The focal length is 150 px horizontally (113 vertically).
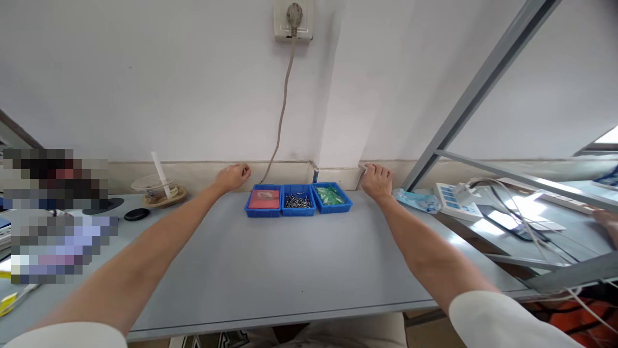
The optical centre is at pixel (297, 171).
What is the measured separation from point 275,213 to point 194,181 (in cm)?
43.0

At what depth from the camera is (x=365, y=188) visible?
0.517 meters

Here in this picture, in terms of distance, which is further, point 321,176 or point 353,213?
point 321,176

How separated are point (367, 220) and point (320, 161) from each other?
0.913 feet

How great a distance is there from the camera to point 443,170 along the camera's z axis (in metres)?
0.803

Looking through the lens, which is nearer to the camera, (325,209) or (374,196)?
(325,209)

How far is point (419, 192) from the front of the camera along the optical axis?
24.97 inches

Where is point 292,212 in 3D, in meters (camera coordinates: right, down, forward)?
(-0.015, 0.154, 0.435)

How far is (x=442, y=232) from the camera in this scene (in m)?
0.432

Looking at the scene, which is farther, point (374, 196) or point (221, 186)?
point (374, 196)

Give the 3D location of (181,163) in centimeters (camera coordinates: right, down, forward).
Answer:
(-43.5, -4.4, 56.9)

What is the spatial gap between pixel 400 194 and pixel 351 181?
178 mm

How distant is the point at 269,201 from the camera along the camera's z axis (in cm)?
44.1

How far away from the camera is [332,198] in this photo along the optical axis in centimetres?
45.5

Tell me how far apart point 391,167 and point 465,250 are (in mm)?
409

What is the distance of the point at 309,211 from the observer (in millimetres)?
433

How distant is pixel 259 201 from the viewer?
443 millimetres

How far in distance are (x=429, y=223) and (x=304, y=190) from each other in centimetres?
40.3

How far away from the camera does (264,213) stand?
0.438 m

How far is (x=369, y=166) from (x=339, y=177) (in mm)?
117

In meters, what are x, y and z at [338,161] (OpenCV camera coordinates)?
(0.138, -0.049, 0.530)
